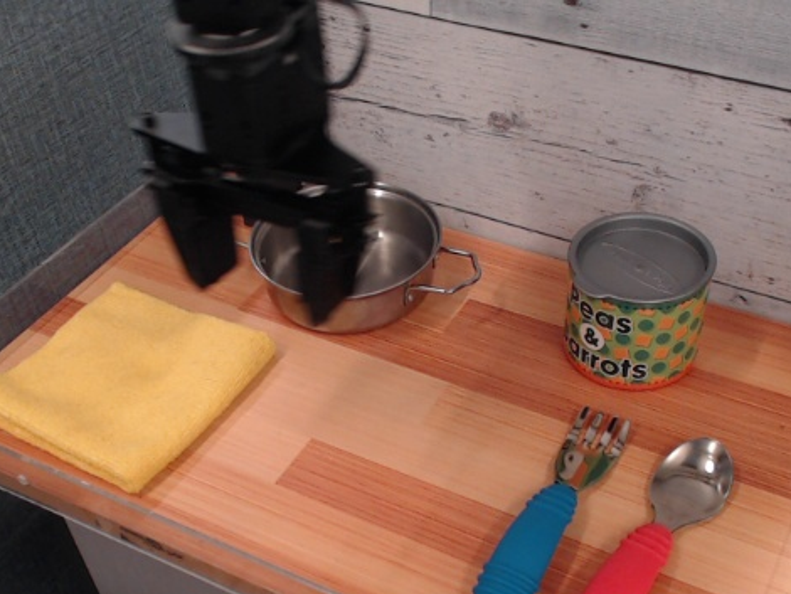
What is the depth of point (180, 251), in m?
0.410
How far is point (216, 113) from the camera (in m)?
0.356
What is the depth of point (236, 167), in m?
0.366
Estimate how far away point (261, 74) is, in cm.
34.4
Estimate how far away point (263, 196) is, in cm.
38.4
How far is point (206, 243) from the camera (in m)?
0.413
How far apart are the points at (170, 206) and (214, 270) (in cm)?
3.7
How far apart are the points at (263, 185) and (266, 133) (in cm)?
3.4
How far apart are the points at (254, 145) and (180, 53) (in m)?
0.039
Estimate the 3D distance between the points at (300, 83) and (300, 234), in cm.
5.4
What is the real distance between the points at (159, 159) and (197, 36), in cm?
7.3
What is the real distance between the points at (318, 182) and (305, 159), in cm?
1.4
